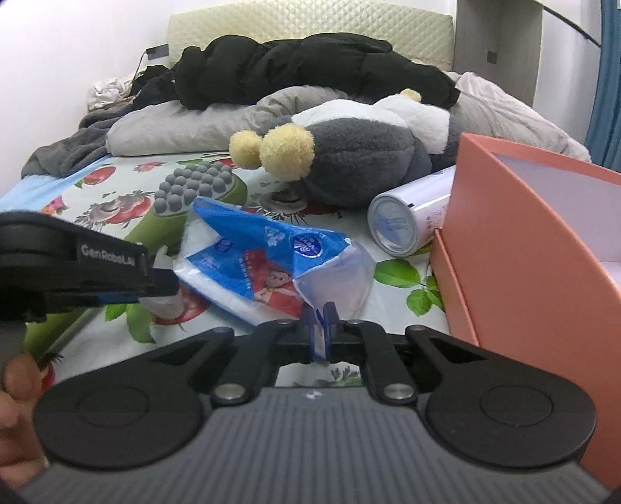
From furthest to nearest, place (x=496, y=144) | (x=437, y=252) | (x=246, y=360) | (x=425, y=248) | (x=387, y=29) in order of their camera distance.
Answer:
(x=387, y=29) > (x=425, y=248) > (x=437, y=252) > (x=496, y=144) > (x=246, y=360)

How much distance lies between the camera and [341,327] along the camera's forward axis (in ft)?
0.361

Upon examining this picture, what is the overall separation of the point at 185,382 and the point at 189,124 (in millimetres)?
536

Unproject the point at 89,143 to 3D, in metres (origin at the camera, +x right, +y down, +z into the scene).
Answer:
(-0.589, -0.258, 0.552)

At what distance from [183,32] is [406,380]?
2043mm

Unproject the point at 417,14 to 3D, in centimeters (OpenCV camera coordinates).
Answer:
(64.7, -143.2, 131.0)

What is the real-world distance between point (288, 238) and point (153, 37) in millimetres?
2102

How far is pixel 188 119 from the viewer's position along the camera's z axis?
497 millimetres

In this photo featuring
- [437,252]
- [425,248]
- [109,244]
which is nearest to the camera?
[109,244]

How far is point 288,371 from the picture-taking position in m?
0.168

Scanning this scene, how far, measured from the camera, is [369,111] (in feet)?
0.907

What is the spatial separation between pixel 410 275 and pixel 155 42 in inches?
83.50

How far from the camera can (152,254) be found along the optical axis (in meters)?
0.241

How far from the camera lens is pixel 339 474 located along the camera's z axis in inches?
1.48

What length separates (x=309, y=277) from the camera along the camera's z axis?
0.504 ft

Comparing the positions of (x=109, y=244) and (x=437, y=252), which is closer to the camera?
(x=109, y=244)

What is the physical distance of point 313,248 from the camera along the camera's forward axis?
0.166m

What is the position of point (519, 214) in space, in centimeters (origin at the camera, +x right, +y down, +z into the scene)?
(9.9, -1.3, 11.4)

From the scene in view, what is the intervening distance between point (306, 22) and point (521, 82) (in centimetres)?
141.8

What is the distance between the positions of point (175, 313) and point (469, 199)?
0.748ft

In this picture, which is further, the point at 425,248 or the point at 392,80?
the point at 392,80

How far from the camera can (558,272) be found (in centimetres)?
8.2

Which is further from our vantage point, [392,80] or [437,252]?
[392,80]
